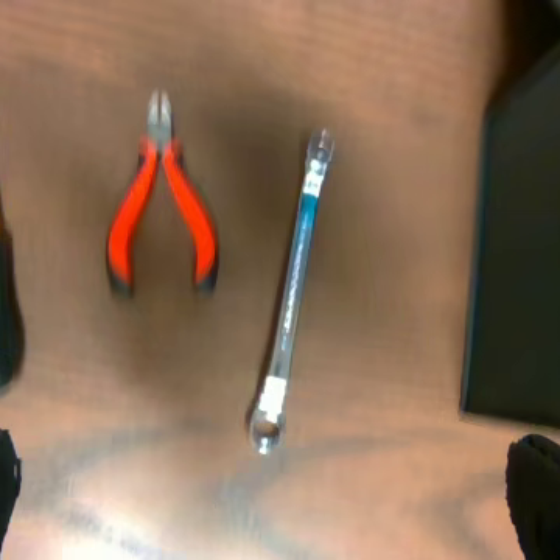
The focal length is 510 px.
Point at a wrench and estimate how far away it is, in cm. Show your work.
Pixel: (266, 420)
Opposite edges: (261, 453), (318, 133)
Span in pixels = sqrt((318 - 261)^2 + (453 - 133)^2) = 325 px
Actual span: about 17.4 cm
Depth = focal length * actual span / span in pixels = 510 * 17.4 / 325 = 27.3 cm
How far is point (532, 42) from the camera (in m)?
0.325
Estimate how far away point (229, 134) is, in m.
0.283
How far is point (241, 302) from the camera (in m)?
0.264
